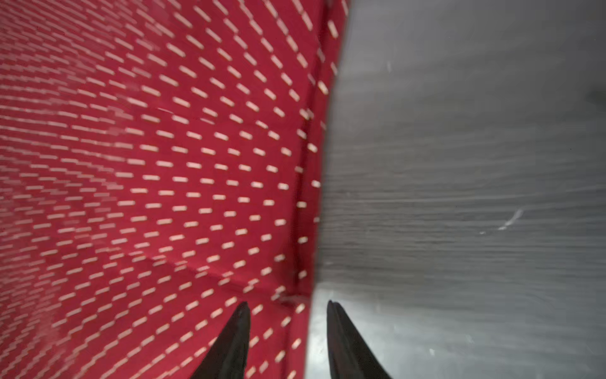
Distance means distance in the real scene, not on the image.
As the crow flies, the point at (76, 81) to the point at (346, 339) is 230 millimeters.
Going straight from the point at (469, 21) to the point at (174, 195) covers 184 millimeters.
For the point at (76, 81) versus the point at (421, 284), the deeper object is the point at (76, 81).
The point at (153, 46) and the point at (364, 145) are 148 millimeters apart.
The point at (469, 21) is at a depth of 103 millimeters.
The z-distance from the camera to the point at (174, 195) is 138 millimeters.
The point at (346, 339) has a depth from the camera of 69 millimeters.
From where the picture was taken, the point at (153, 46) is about 139 millimeters away.
